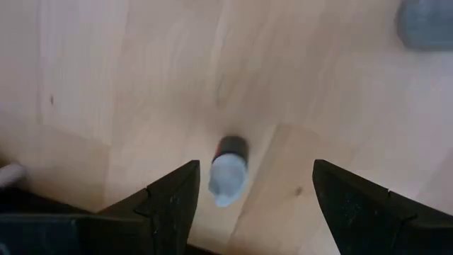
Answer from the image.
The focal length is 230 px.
please estimate depth for the blurred bottle near (228, 172)
A. 10 cm B. 6 cm C. 17 cm
A
Left or right of the claw is the blurred bottle near (228, 172)?
A. left B. right
A
